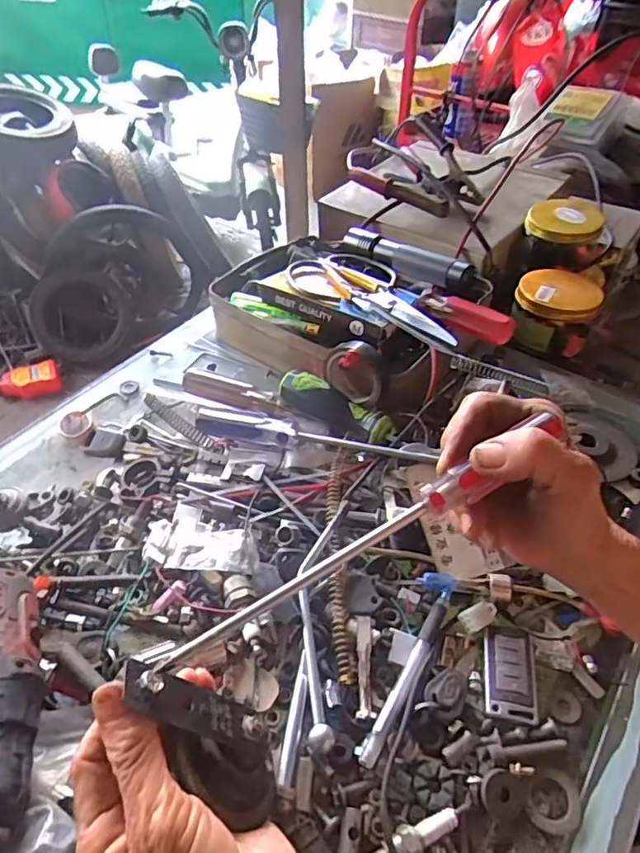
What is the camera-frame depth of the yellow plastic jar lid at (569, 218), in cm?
65.3
